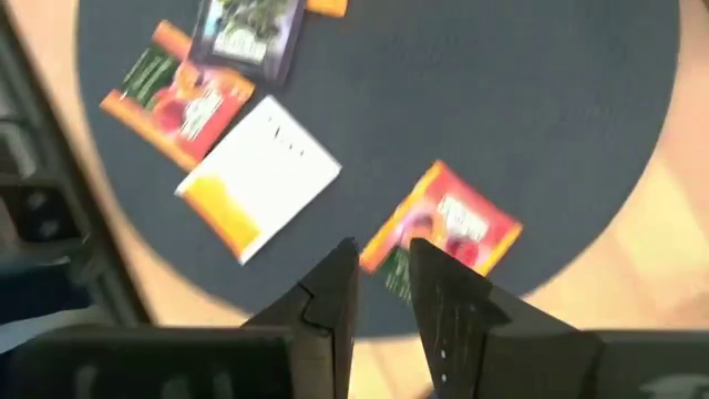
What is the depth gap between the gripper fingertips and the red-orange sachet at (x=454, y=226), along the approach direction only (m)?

Approximately 0.099m

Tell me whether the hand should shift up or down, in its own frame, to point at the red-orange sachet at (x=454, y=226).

Down

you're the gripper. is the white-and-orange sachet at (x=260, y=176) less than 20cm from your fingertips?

Yes

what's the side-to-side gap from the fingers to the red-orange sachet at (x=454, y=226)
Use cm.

Right by 4.9cm

